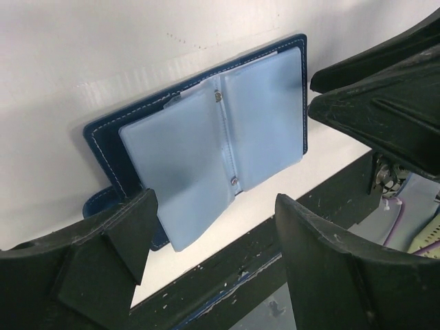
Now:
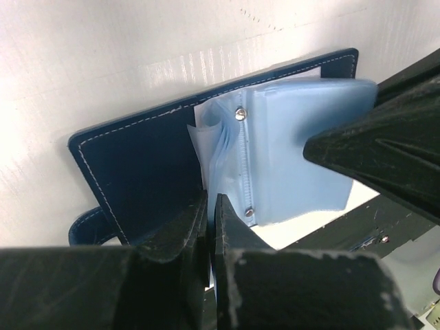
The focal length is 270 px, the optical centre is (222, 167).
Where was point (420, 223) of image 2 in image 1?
[361, 207]
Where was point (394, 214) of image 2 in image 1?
[336, 201]
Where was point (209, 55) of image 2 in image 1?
[143, 72]
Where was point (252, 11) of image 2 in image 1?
[178, 34]
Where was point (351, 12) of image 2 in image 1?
[266, 30]
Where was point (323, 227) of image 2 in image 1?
[271, 217]
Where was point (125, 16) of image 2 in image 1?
[63, 43]
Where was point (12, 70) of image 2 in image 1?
out of view
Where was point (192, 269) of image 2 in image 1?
on the gripper
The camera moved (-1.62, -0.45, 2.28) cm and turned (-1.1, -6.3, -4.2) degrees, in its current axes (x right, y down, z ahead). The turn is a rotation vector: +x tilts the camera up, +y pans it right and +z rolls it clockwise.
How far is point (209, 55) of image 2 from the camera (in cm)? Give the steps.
In image 1: (143, 72)
Lens distortion: small
With the camera's turn undone = (143, 72) rotated by (1.1, 6.3, 4.2) degrees = (181, 64)
Parallax in x = 181 - 209 = -28 px
Pixels from centre = 181 - 222 = -41 px
Depth = (focal length * move right - pixels from centre * move ahead) / parallax = (270 * (-1.62) - (-41) * 2.28) / (-28) = (-437.4 - (-93.48)) / (-28) = -343.92 / (-28) = 12.3 cm
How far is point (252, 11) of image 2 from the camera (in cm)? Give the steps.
In image 1: (178, 34)
Lens distortion: small
With the camera's turn undone = (178, 34) rotated by (1.1, 6.3, 4.2) degrees = (218, 27)
Parallax in x = 218 - 252 = -34 px
Pixels from centre = 218 - 222 = -4 px
Depth = (focal length * move right - pixels from centre * move ahead) / parallax = (270 * (-1.62) - (-4) * 2.28) / (-34) = (-437.4 - (-9.12)) / (-34) = -428.28 / (-34) = 12.6 cm
